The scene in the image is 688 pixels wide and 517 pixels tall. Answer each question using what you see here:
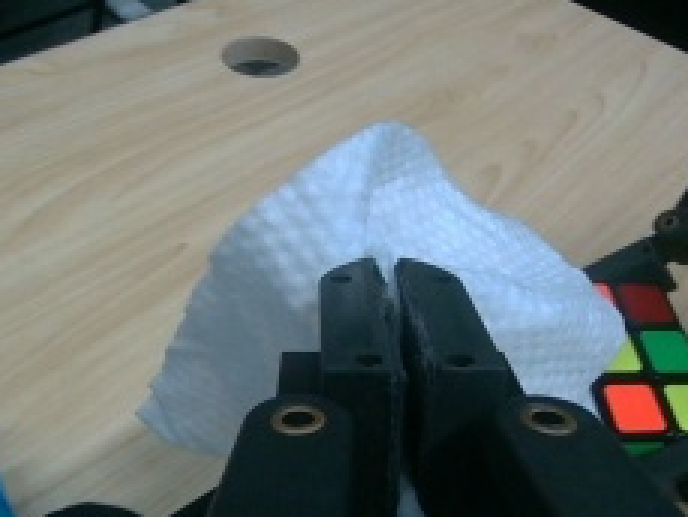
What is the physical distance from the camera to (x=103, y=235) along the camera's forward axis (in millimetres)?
301

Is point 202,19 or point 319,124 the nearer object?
point 319,124

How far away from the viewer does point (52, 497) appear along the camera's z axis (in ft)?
0.70

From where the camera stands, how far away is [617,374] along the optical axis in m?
0.19

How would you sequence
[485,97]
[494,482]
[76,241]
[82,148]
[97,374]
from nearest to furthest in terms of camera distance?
[494,482]
[97,374]
[76,241]
[82,148]
[485,97]

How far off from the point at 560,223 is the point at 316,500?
30.5cm

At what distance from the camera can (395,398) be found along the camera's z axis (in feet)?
0.25

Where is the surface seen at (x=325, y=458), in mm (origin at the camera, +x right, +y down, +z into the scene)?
(-2, 20, 63)

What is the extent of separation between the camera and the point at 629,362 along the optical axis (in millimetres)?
190

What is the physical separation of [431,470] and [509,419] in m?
0.01

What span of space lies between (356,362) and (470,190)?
0.28m

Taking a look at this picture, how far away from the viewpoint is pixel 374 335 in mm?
83

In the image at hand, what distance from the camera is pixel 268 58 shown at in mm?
438

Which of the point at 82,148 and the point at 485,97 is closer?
the point at 82,148

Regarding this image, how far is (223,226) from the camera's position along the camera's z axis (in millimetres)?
312

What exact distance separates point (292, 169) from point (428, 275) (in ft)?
0.84

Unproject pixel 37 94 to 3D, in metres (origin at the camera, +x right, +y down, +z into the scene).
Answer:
(-0.175, -0.093, 0.372)

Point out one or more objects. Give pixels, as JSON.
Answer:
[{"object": "white tissue", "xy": [395, 256]}]
